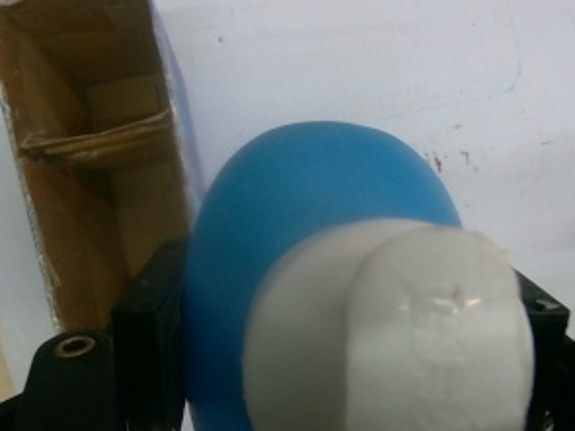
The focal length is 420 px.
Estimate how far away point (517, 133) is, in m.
0.47
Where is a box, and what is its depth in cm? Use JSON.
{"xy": [82, 77], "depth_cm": 40.1}
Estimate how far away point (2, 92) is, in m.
0.27
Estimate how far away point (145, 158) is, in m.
0.39
